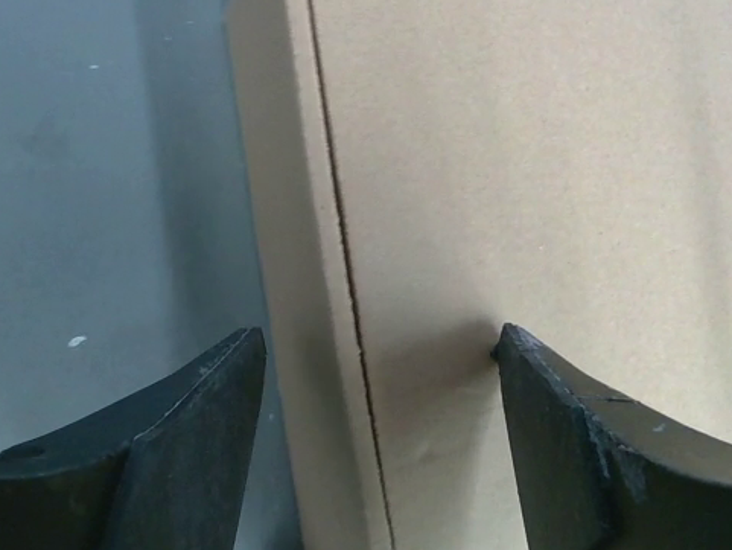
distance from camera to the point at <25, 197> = 16.1cm
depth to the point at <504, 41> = 15.5cm
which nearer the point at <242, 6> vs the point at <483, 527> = the point at <483, 527>
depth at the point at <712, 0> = 19.1cm
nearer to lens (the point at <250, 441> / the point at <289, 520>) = the point at <250, 441>
